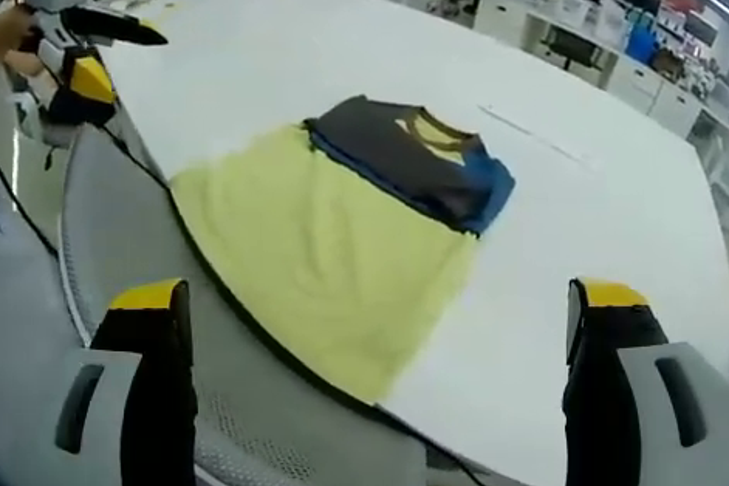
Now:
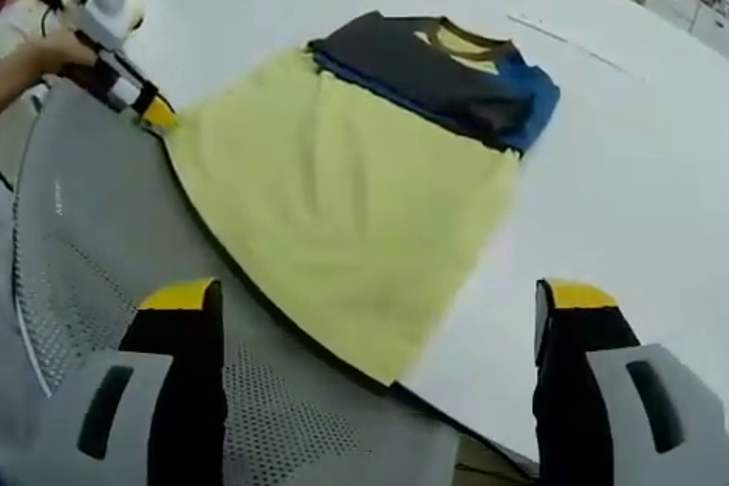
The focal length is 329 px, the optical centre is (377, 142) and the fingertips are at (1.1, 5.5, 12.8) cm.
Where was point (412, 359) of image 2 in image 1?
[387, 385]
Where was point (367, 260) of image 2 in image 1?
[354, 313]
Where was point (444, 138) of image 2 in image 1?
[417, 220]
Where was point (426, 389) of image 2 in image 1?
[399, 409]
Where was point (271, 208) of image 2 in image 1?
[275, 267]
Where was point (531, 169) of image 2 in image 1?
[486, 250]
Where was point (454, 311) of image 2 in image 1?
[423, 353]
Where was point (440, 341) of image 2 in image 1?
[411, 372]
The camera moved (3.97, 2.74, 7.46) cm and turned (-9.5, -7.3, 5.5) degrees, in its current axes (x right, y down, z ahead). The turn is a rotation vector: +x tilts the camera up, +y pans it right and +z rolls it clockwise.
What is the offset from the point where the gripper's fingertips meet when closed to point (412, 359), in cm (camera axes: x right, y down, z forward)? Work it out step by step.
Match in image 1: (387, 385)
Lens distortion: too large to triangulate
Estimated depth ≈ 18.9 cm
Right of the camera ≈ 2.4 cm
Down from the camera ≈ 14.9 cm
Offset = (right, down, depth) − fingertips = (2.4, 14.9, 18.9) − (1.1, 5.5, 12.8) = (1.3, 9.4, 6.1) cm
If I closed now, would that point be between the fingertips? no
